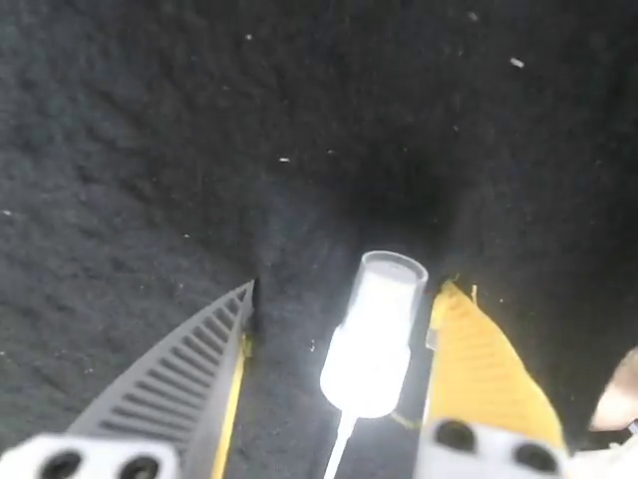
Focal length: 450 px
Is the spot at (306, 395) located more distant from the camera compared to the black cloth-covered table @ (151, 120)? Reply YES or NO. YES
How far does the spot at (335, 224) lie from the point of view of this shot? 13.4 cm
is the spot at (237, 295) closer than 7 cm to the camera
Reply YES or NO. NO
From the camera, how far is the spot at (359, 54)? 11.5 cm
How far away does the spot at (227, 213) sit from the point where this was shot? 13.5 cm
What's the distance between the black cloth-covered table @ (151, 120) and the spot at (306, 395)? 10.4 cm
